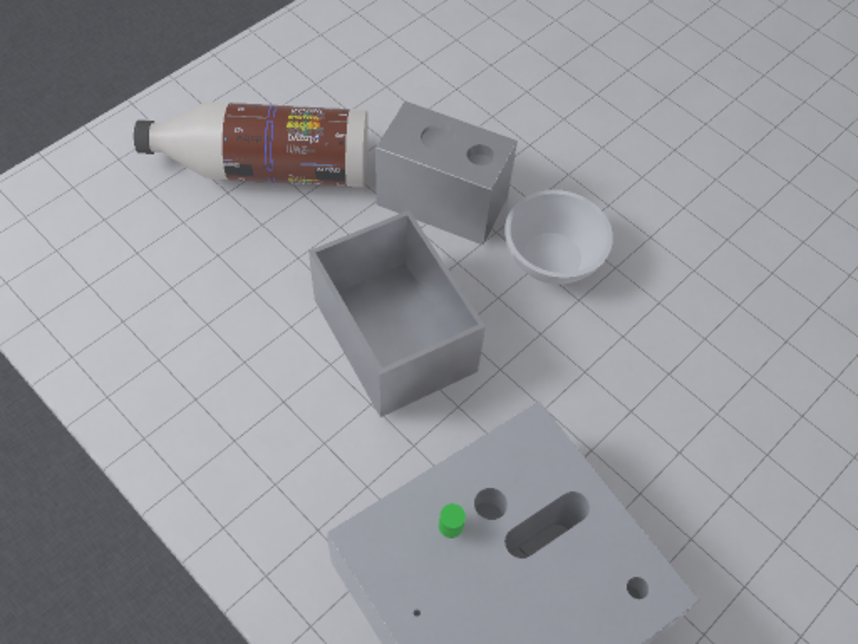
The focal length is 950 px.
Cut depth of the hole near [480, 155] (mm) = 12
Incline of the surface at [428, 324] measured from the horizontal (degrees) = 0
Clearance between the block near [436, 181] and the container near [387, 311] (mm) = 45
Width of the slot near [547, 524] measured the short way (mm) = 22
